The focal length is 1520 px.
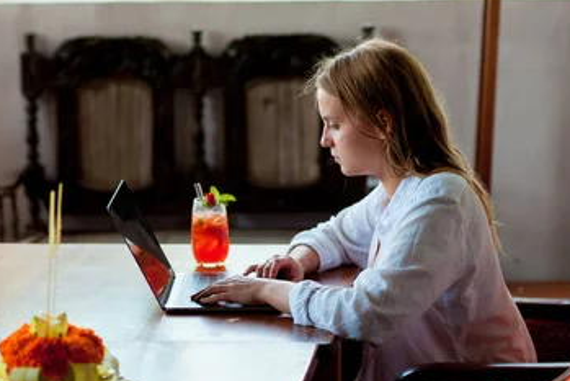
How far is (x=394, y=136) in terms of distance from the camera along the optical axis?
2712 millimetres

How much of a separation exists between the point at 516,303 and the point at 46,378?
1.26 metres

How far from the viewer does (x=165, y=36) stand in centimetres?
547

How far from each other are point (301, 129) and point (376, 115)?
8.83 ft

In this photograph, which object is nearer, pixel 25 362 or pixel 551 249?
pixel 25 362

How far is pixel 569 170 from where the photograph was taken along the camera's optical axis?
545 cm

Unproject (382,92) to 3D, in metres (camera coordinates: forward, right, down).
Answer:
(2.69, 0.17, -0.17)

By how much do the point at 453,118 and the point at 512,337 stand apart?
283cm

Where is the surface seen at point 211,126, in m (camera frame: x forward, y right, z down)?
(5.46, -0.26, -0.23)

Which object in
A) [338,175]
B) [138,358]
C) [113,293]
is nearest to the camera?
[138,358]

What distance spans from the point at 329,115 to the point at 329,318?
40 cm

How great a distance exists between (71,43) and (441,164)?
292 centimetres

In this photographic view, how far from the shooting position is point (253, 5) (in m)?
5.46

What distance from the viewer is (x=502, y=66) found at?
5420 mm

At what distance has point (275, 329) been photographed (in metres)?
2.57

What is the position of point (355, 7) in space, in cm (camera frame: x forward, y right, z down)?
(544, 25, -66)

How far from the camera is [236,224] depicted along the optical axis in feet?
18.0

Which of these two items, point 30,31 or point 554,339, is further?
point 30,31

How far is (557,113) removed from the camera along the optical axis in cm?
542

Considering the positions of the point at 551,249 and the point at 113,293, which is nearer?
the point at 113,293

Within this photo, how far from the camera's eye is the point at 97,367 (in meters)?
2.00

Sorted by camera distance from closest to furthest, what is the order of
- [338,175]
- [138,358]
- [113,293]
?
[138,358] → [113,293] → [338,175]

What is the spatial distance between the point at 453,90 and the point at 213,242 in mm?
2588
